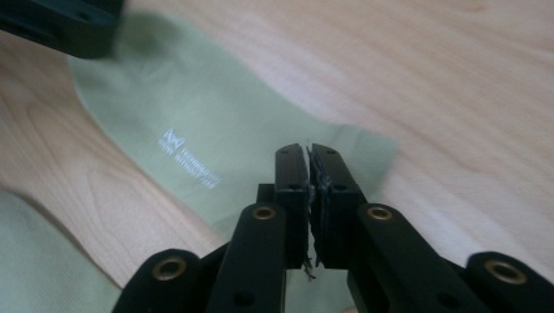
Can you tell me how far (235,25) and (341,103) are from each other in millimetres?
81

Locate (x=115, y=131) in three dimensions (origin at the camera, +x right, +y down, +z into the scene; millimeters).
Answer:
(-87, -14, 153)

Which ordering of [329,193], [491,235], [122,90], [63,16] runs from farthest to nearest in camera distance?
[122,90] → [491,235] → [63,16] → [329,193]

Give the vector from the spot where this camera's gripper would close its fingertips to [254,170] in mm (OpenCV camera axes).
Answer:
(-20, 0, 30)

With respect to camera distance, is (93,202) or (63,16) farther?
(93,202)

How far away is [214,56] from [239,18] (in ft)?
0.100

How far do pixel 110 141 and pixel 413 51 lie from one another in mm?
175

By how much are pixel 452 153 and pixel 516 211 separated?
38 millimetres

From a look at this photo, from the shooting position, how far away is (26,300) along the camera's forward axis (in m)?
0.118

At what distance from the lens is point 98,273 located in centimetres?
12.9

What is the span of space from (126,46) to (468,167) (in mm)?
200

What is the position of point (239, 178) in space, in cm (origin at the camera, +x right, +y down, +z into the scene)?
(-1.8, 1.1, 14.2)

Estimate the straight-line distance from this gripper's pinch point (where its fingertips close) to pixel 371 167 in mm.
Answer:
48

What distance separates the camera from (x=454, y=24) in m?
0.167

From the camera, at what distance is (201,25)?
17.3cm

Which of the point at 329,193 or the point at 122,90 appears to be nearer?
the point at 329,193

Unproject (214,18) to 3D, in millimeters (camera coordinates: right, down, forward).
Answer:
(-38, -85, 174)

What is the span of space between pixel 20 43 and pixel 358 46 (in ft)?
0.673

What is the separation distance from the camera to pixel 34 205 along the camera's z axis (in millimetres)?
141

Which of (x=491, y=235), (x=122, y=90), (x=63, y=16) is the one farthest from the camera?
(x=122, y=90)

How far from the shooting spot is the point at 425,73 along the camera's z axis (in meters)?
0.157

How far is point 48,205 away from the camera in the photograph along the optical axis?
141 mm

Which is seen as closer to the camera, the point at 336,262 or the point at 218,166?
the point at 336,262

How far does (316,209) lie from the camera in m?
0.085

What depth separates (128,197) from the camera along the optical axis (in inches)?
5.54

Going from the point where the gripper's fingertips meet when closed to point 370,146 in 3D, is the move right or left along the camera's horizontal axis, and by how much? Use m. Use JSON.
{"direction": "right", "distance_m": 0.039}

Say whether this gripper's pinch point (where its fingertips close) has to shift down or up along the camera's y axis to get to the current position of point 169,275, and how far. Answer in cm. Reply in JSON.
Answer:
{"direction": "down", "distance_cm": 1.7}
